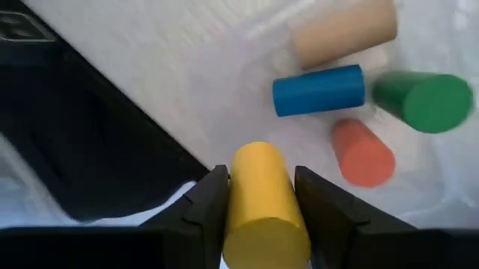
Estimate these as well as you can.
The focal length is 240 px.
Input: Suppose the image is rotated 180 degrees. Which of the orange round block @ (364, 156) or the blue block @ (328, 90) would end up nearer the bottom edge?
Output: the blue block
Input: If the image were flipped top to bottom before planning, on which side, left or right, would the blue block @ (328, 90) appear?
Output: right
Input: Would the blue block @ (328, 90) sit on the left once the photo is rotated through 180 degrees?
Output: yes
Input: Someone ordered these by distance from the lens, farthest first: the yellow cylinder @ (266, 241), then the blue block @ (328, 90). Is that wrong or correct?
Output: wrong
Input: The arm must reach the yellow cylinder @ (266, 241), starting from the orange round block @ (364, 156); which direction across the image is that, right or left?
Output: left
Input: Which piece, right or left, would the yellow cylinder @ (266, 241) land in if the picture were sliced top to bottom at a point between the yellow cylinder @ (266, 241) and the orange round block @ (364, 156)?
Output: left
